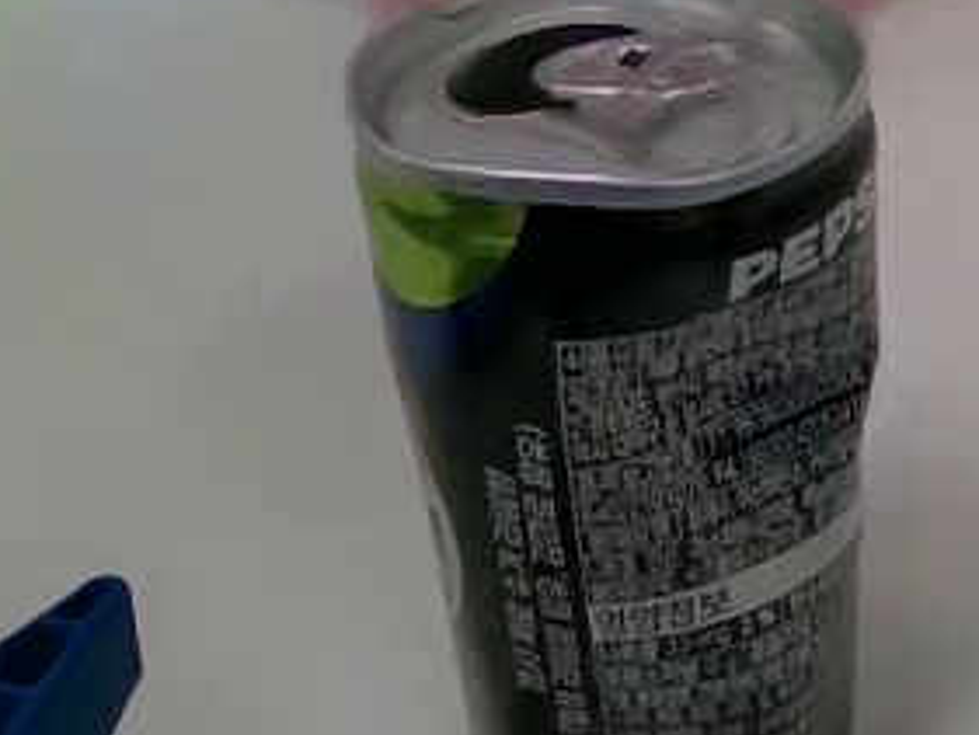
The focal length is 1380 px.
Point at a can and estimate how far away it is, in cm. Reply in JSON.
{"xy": [632, 287], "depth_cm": 12.1}
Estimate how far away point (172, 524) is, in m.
0.23
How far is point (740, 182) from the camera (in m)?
0.12
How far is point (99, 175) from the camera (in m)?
0.33
